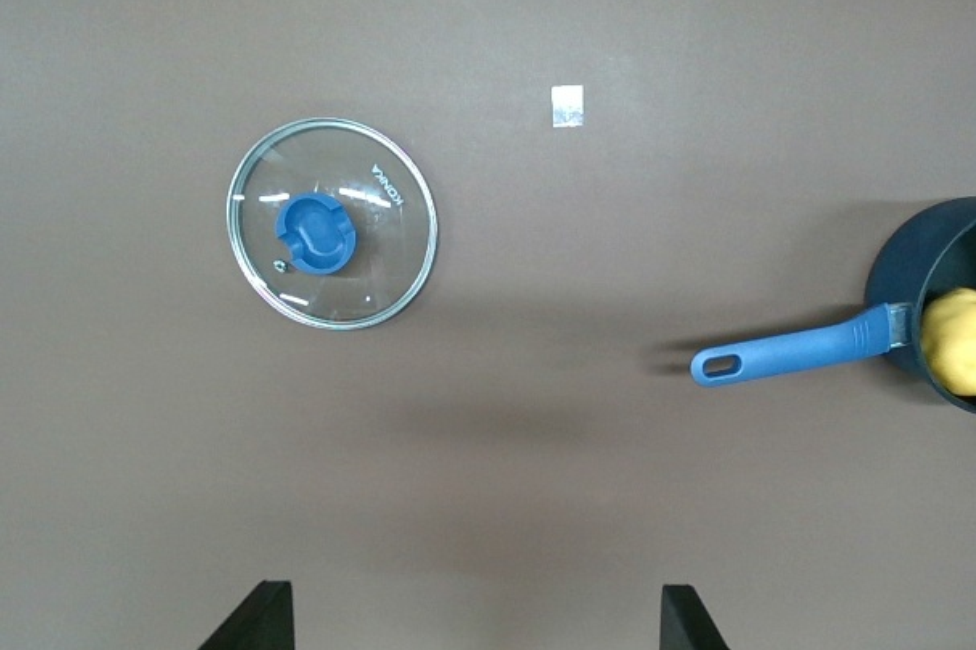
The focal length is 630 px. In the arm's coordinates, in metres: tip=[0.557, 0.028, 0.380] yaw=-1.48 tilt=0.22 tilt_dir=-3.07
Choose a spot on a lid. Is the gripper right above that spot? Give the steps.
Lid: at (330, 213)
Where the gripper would land: (507, 297)
Offset right in the picture ≈ -0.130 m
Offset up in the picture ≈ 0.077 m
Picture right, in the arm's axes = (cos(yaw), sin(yaw)) = (cos(-1.48), sin(-1.48)) = (0.091, -0.996)
Picture up, in the arm's axes = (-sin(yaw), cos(yaw)) = (0.996, 0.091)
Move = offset right × picture right + offset up × picture up = -0.130 × (0.091, -0.996) + 0.077 × (0.996, 0.091) = (0.065, 0.136) m
Target = tip + move = (0.557, 0.028) + (0.065, 0.136) = (0.622, 0.164) m
Length of the move = √(0.065² + 0.136²) = 0.151 m
Lined up (within 0.02 m)? 0.151 ≥ 0.02, so no
